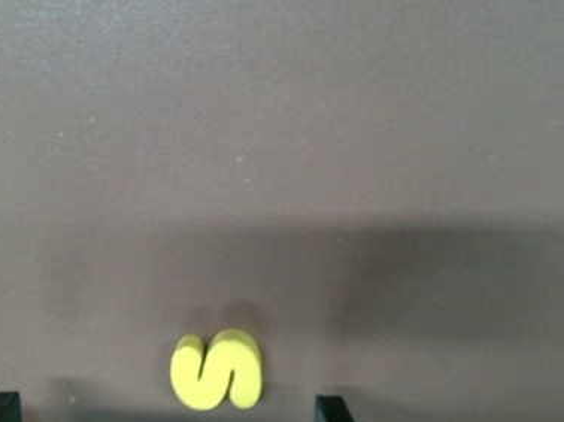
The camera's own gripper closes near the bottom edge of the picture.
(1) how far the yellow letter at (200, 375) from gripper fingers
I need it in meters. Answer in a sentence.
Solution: The gap from the gripper tips to the yellow letter at (200, 375) is around 0.016 m.
